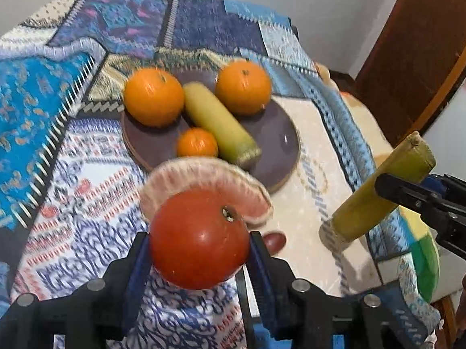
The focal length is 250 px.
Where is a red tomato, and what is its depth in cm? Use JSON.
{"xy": [199, 237], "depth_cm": 9.5}
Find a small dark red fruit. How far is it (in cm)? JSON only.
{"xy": [274, 242], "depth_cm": 18.7}
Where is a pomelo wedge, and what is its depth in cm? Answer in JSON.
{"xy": [205, 180], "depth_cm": 18.2}
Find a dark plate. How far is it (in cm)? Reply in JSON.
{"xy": [275, 140], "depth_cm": 27.2}
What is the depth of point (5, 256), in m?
0.12
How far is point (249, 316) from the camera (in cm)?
15.7
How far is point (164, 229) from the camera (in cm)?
10.1
